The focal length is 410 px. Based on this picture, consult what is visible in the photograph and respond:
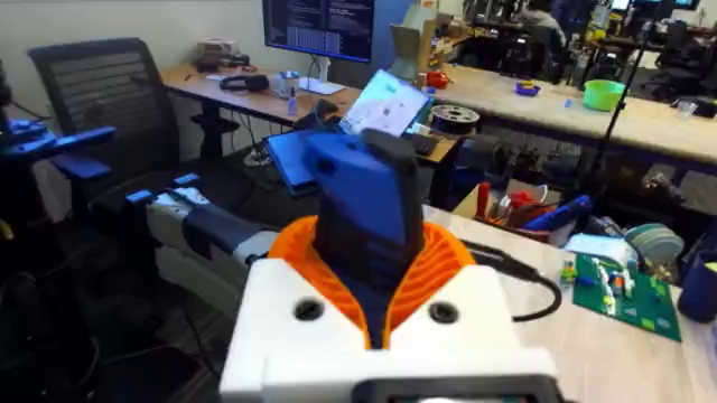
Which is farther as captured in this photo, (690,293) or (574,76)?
(574,76)

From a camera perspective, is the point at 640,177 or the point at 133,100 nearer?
the point at 133,100

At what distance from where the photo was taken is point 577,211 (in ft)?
3.359

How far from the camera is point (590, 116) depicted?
2.163 metres

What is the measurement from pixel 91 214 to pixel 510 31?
3.156 m

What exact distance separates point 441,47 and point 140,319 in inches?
95.81

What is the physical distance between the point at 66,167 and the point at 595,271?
1569 millimetres

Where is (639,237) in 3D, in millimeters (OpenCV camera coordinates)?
(676, 104, 1003)

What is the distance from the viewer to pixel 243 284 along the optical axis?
432 mm

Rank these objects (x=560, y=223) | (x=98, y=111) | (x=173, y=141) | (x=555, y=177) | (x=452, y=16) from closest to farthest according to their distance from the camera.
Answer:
(x=560, y=223), (x=98, y=111), (x=173, y=141), (x=555, y=177), (x=452, y=16)

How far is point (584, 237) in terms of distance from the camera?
0.926 meters

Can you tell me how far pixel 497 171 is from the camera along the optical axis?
2968 millimetres

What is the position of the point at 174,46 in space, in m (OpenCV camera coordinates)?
(-1.084, -0.857, 2.345)

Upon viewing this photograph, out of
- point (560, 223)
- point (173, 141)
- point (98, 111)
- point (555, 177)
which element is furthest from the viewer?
point (555, 177)

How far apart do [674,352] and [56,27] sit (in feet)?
7.978

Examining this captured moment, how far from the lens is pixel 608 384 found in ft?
1.885

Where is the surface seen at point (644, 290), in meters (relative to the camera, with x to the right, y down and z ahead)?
(0.516, 0.175, 0.749)

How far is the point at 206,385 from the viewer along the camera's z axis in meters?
1.521

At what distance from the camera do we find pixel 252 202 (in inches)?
103.37

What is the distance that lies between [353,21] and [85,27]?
4.166 ft

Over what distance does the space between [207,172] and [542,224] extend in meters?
1.492

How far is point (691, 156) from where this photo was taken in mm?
1830
